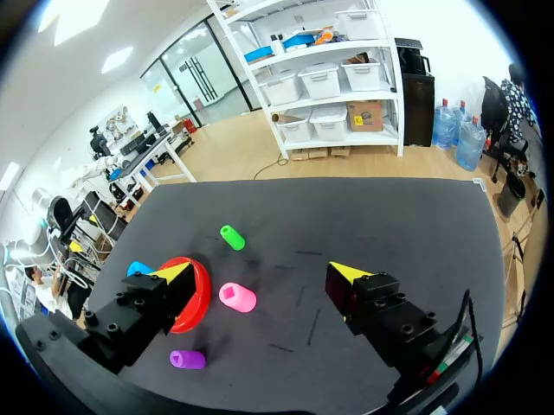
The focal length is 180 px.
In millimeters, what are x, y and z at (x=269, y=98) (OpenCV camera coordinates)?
(23, -829, 1292)

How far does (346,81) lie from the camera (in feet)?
3.89

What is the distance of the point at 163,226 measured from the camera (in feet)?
1.68

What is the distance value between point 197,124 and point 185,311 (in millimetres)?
4462

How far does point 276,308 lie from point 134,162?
230.9 centimetres

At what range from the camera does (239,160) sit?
210.6 centimetres

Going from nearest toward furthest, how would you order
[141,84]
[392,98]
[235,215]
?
[235,215] → [392,98] → [141,84]

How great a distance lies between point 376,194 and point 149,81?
514.2cm

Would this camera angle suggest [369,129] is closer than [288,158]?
Yes

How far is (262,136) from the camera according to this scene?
2.32 m

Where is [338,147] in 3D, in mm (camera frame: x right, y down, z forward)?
(635, -489, 1497)

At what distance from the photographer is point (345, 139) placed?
1.38m

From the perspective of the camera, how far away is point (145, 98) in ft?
11.31

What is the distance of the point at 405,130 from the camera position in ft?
3.71

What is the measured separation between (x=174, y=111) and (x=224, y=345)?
15.945ft

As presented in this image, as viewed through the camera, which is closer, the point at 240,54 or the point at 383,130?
the point at 240,54

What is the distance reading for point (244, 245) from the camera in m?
0.35

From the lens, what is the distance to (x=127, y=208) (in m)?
2.95

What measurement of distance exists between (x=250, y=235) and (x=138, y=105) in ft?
16.73

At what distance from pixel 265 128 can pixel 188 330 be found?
256.3cm

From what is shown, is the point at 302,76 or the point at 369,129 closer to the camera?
the point at 302,76

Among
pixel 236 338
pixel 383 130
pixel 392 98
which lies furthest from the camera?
pixel 383 130

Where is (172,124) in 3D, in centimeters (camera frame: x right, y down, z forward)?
(-208.8, -173.9, 342.4)
